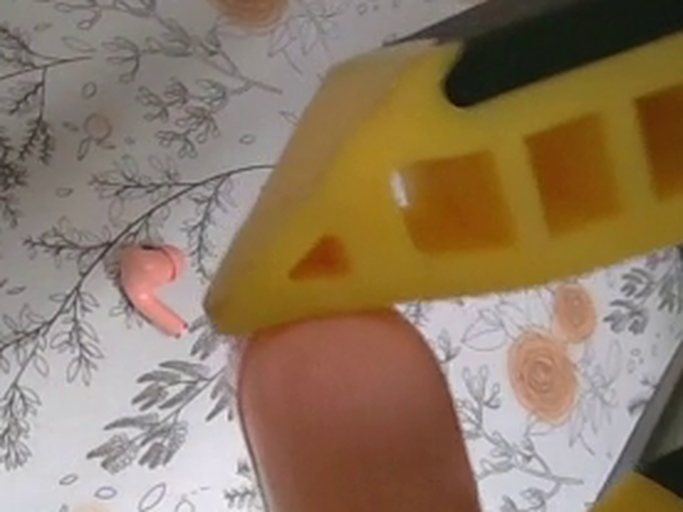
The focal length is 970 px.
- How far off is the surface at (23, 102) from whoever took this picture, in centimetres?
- Estimated at 31.1 cm.
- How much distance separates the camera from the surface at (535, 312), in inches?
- It's about 16.5 in away.
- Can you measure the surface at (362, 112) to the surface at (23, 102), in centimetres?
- My estimate is 24.5 cm.
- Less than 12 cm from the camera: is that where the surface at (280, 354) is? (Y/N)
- Y.
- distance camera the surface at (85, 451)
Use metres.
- That's 0.286 m.
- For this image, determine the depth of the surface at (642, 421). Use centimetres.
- Depth: 43.8 cm.
